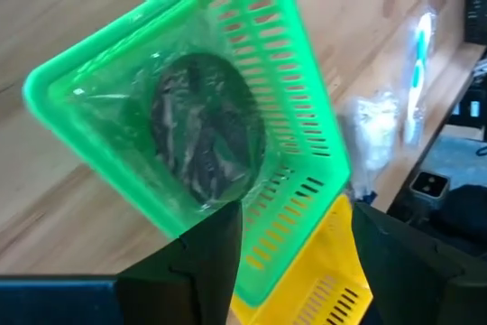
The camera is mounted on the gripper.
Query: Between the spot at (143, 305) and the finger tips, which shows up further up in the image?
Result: The finger tips
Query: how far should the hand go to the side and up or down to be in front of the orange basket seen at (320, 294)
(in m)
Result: Right by 0.041 meters, then down by 0.171 meters
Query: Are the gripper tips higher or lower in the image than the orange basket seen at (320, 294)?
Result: Higher
